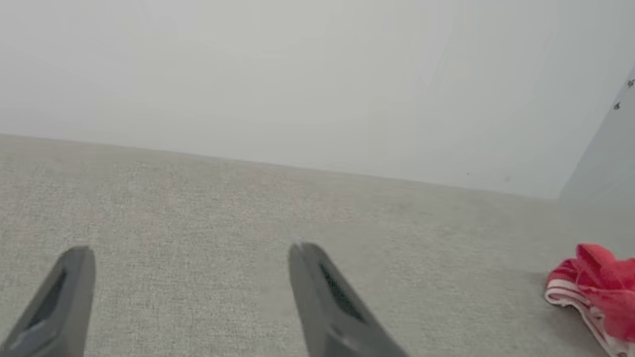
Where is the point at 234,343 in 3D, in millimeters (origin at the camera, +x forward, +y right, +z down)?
(269, -45, 92)

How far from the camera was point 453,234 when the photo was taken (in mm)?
457

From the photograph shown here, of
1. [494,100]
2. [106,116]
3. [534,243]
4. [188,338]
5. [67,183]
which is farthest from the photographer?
[494,100]

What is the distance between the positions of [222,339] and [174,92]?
0.439 meters

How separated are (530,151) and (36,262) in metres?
0.773

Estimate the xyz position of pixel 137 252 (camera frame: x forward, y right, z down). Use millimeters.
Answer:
(313, -119, 50)

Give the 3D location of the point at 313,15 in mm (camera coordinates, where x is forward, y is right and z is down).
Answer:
(647, -7, -208)

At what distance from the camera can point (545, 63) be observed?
2.596 feet

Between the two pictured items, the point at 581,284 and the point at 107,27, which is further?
the point at 107,27

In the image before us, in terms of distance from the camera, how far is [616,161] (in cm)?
86.3

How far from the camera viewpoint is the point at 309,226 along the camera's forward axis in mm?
404

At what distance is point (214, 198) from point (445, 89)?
46.2 cm

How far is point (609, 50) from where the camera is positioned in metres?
0.814

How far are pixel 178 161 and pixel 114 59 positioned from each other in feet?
0.718

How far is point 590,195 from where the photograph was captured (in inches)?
34.79

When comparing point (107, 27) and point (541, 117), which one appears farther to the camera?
point (541, 117)

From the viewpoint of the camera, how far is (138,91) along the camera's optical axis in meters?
0.616

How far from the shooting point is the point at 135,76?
60.6 cm

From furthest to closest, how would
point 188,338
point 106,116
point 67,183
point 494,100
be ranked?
1. point 494,100
2. point 106,116
3. point 67,183
4. point 188,338

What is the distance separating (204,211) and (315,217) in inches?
3.67

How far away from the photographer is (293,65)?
670 mm

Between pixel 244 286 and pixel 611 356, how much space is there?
0.789ft

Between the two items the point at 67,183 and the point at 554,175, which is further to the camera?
the point at 554,175
